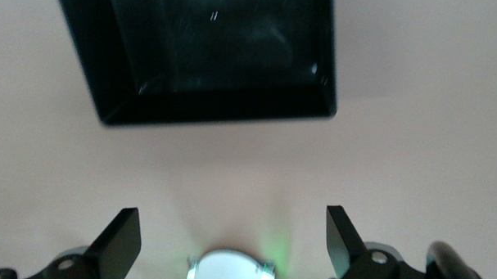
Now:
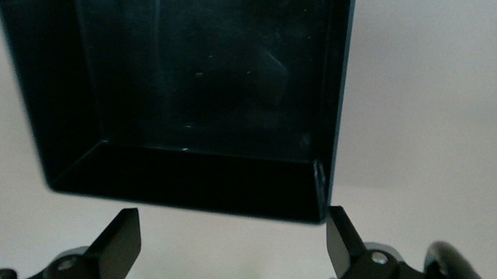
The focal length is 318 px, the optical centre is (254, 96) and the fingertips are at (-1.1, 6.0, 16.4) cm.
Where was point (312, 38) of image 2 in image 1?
out of view
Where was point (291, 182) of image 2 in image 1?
[302, 94]
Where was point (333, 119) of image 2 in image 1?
[330, 23]
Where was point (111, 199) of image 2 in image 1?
[156, 124]
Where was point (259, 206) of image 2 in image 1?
[279, 112]
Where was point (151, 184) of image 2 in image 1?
[186, 110]
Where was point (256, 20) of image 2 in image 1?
out of view
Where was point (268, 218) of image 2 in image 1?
[287, 119]
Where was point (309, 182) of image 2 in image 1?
[318, 92]
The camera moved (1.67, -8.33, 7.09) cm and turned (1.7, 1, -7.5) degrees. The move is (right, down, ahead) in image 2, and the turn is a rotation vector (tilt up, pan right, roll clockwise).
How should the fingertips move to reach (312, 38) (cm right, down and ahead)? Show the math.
Same point in image 1: out of view, so can't triangulate
Estimated depth: about 36.0 cm
Right of the camera = (x - centre x) * depth / focal length = (312 - 254) * 36.0 / 318 = 6.6 cm
Down from the camera = (y - centre y) * depth / focal length = (38 - 96) * 36.0 / 318 = -6.6 cm
Offset = (right, down, depth) - fingertips = (6.6, -6.6, 36.0) - (-1.1, 6.0, 16.4) = (7.7, -12.6, 19.6) cm
Would closing now pinch that exact spot? no
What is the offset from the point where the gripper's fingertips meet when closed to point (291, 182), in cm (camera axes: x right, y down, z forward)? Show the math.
Same point in image 1: (302, 94)
Lens distortion: small
With the camera's turn undone = (302, 94) rotated by (-1.7, -1, 7.5) degrees = (296, 109)
Disparity in y = 109 - 182 = -73 px
Pixels from centre = 109 - 96 = 13 px
Depth = (focal length * move down - pixels from centre * move ahead) / disparity = (318 * (-8.33) - 13 * 7.09) / (-73) = (-2648.94 - 92.17) / (-73) = -2741.11 / (-73) = 37.5 cm
Right of the camera = (x - centre x) * depth / focal length = (291 - 254) * 37.5 / 318 = 4.4 cm
Down from the camera = (y - centre y) * depth / focal length = (182 - 96) * 37.5 / 318 = 10.1 cm
Offset = (right, down, depth) - fingertips = (4.4, 10.1, 37.5) - (-1.1, 6.0, 16.4) = (5.5, 4.1, 21.1) cm
Would closing now pinch that exact spot? no
